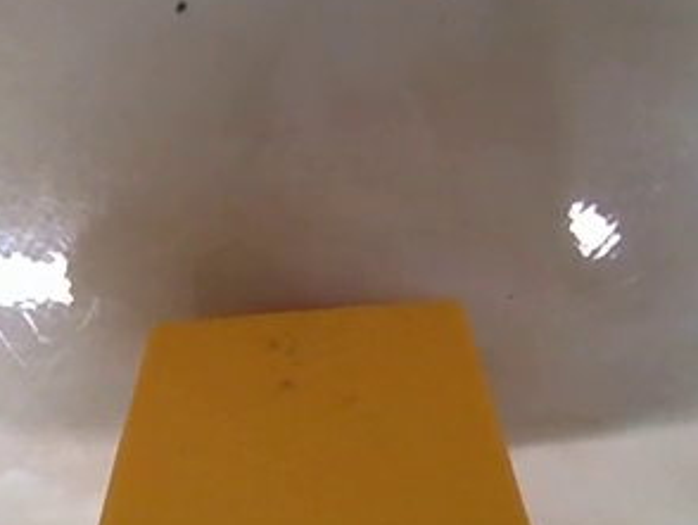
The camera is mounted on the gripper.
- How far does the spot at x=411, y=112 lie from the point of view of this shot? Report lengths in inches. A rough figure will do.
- 4 inches
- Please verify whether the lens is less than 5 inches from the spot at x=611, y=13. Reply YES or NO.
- YES
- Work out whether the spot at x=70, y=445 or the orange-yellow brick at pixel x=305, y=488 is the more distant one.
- The spot at x=70, y=445
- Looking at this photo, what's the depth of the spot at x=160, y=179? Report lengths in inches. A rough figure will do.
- 4 inches
